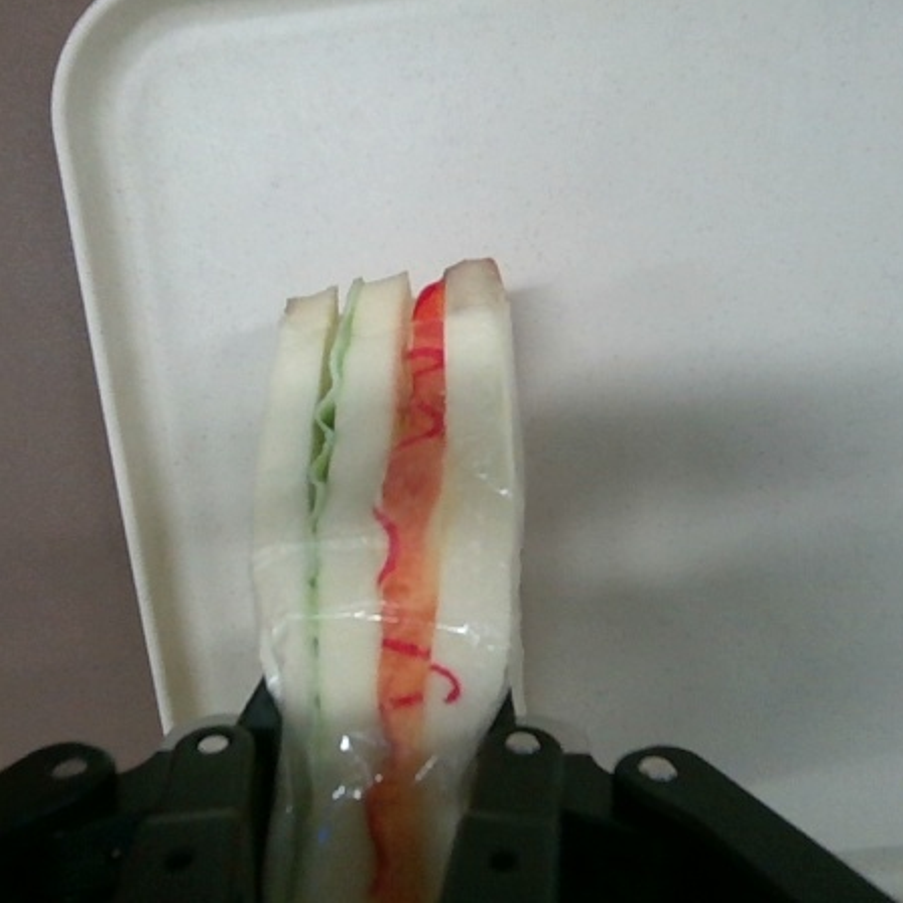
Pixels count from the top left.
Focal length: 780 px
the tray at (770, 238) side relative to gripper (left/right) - right
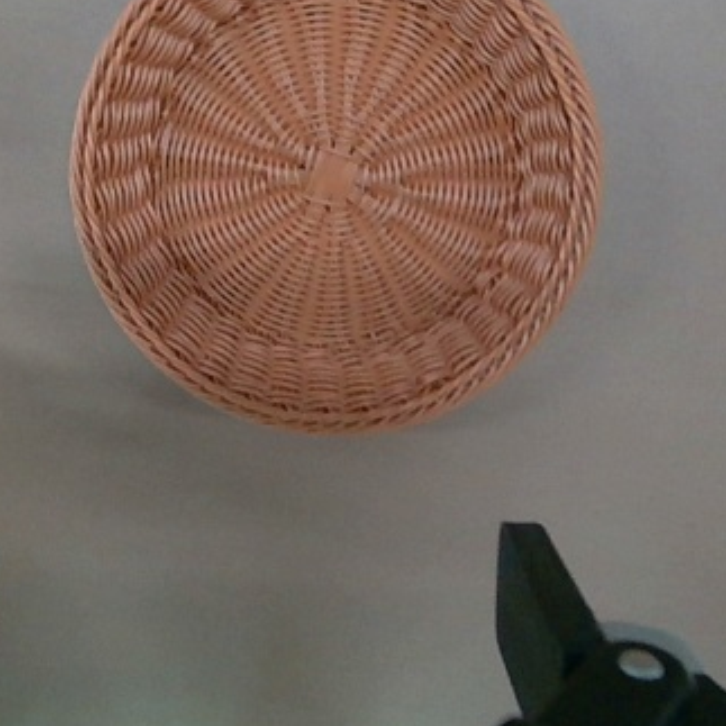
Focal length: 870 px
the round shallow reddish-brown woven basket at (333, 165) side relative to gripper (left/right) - right
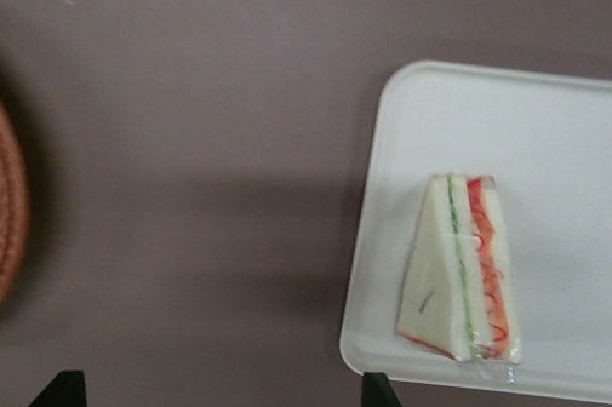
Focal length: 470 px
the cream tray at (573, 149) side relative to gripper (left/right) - right
